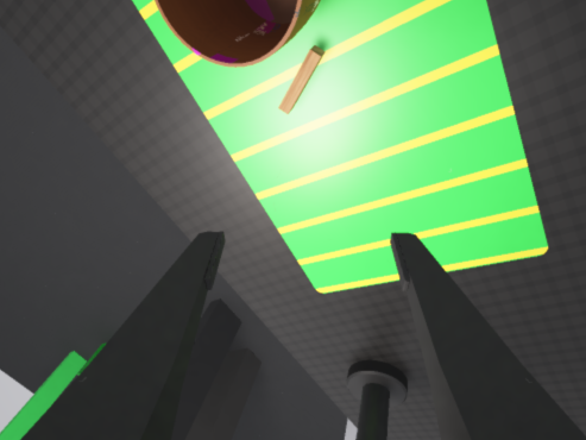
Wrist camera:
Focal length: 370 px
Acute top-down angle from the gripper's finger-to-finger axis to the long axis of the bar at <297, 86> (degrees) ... 61
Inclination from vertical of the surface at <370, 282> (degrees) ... 89
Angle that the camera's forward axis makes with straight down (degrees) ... 40
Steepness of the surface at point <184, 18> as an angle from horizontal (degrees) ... 88
